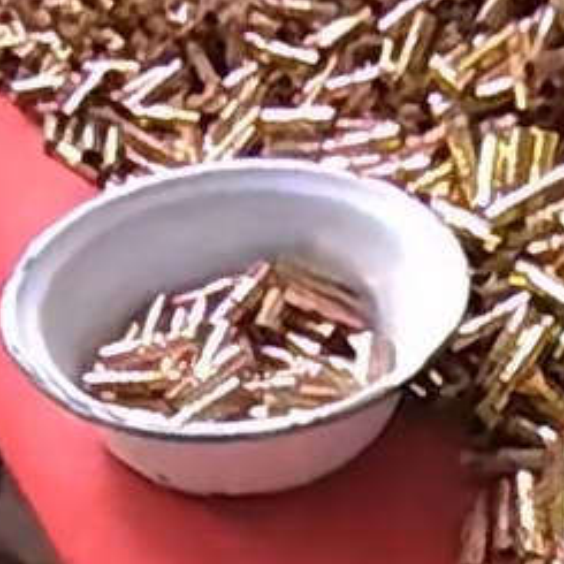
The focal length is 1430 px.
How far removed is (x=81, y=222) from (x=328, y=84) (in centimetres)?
19.0

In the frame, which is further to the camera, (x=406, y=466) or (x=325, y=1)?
(x=325, y=1)

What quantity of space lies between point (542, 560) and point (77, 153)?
393 millimetres

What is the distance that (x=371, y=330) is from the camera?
60.6 centimetres

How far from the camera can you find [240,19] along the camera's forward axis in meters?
0.818

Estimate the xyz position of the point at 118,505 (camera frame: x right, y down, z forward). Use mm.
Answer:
(-64, 88, 557)

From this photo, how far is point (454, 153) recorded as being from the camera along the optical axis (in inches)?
26.22

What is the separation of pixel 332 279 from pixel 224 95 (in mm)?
203

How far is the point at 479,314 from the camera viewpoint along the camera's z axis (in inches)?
23.04

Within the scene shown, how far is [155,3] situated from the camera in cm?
84.2

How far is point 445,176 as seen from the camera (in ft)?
2.162

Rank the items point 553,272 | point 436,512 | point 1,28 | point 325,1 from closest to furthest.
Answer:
point 436,512, point 553,272, point 325,1, point 1,28

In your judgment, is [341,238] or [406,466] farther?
[341,238]

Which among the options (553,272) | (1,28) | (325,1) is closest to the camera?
(553,272)

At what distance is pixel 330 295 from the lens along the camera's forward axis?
2.039 feet

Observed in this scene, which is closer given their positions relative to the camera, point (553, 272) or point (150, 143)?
point (553, 272)

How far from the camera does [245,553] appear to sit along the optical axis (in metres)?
0.529

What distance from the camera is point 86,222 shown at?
0.602 meters

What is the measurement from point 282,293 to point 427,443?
0.314 feet

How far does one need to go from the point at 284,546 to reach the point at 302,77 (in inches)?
12.13

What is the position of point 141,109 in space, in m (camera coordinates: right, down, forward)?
(-0.078, -0.095, 0.805)

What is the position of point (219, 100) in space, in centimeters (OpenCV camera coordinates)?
(-3.4, -9.8, 79.1)

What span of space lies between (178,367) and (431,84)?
7.89 inches
